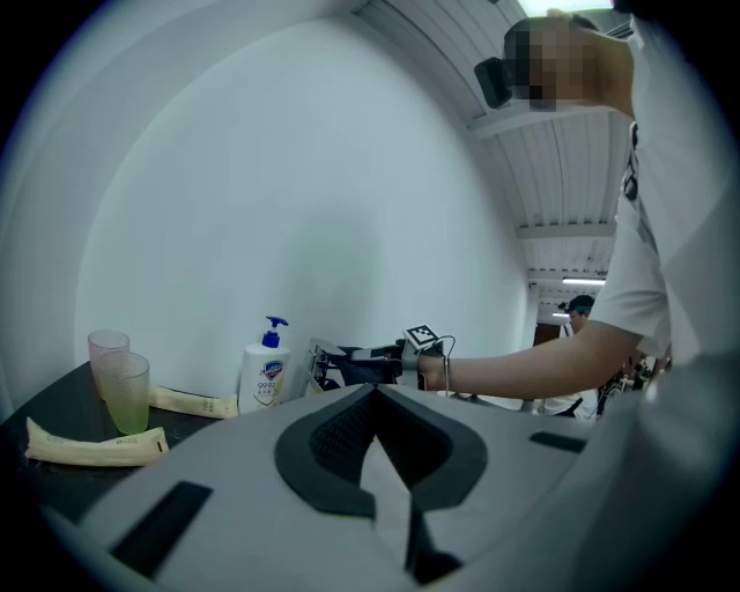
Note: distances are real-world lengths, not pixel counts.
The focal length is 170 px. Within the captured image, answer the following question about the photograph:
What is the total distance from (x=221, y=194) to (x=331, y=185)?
0.862 feet

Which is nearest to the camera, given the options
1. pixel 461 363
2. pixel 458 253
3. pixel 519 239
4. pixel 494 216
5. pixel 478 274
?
pixel 461 363

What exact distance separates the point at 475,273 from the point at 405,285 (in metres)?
0.64

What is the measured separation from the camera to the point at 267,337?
0.29 metres

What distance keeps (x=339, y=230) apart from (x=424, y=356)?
1.180ft

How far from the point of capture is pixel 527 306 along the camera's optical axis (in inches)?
113.93

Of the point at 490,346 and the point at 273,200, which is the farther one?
the point at 490,346

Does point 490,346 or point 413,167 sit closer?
point 413,167

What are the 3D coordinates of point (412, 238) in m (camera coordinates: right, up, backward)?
(0.151, 0.204, -0.595)

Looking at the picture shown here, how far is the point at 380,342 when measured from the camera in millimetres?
534

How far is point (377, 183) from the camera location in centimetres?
49.5

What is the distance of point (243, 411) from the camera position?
0.25 meters

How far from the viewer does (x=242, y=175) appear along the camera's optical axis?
0.28 m

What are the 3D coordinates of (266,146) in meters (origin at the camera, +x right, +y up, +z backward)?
(-0.242, 0.352, -0.298)

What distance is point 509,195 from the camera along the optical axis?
60.81 inches

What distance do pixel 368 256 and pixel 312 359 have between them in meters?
0.31

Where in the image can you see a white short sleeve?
[642,288]

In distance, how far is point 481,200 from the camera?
1029 mm
